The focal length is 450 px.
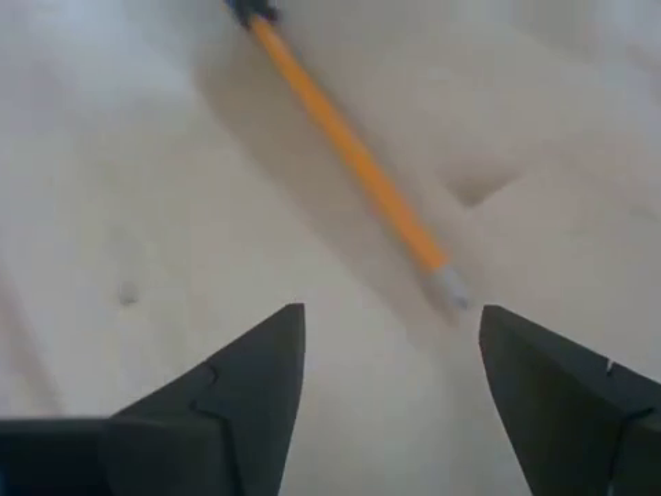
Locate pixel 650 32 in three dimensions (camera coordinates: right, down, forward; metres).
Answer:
(0.150, -0.101, 0.197)

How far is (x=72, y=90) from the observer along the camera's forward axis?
8.50 inches

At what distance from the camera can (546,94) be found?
0.183m

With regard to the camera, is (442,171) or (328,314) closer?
(328,314)

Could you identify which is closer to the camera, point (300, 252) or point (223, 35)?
point (300, 252)

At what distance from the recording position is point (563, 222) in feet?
0.493

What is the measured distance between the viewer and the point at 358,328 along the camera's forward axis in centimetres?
14.0

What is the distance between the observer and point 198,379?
0.070 meters

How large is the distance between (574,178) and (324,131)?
3.91 inches

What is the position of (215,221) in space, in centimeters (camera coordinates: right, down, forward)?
(-4.2, -1.0, 16.8)

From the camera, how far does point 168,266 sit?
0.159m

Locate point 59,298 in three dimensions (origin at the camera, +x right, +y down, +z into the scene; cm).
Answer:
(-9.2, 1.7, 15.8)

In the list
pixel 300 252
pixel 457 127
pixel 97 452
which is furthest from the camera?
pixel 457 127

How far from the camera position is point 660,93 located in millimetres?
177

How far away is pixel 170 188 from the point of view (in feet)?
0.585

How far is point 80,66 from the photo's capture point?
0.225m

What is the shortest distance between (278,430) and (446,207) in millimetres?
106

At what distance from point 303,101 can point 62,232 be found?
0.108 meters

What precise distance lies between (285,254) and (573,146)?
0.388 feet

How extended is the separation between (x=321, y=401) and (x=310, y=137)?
10.6 centimetres

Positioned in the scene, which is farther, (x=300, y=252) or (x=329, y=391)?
(x=300, y=252)

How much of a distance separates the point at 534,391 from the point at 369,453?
60mm

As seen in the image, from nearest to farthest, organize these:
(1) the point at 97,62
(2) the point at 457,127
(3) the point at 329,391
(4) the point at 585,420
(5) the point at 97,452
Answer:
(5) the point at 97,452 < (4) the point at 585,420 < (3) the point at 329,391 < (2) the point at 457,127 < (1) the point at 97,62
